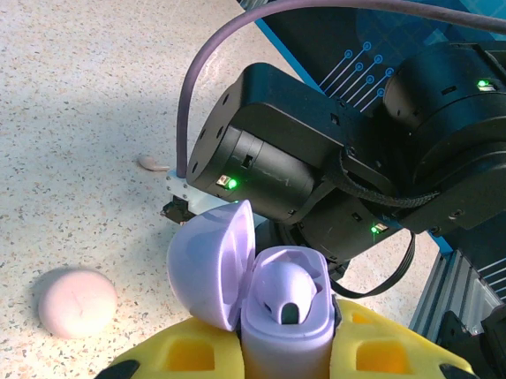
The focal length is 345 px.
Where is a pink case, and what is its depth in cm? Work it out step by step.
Pixel: (76, 300)
Edge pixels: (75, 270), (79, 336)
Size in pixels = sqrt((79 - 75)^2 + (336 - 270)^2) = 66 px
True size ≈ 4.6 cm
Distance from the camera = focal length * true size / size in pixels = 345 * 4.6 / 66 = 24.0 cm
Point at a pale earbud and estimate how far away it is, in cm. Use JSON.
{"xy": [152, 163], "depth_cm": 36.7}
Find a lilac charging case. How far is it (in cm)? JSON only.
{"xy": [281, 362], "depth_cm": 6.7}
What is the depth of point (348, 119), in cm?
18.0
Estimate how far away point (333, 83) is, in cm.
78.2
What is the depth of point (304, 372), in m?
0.069
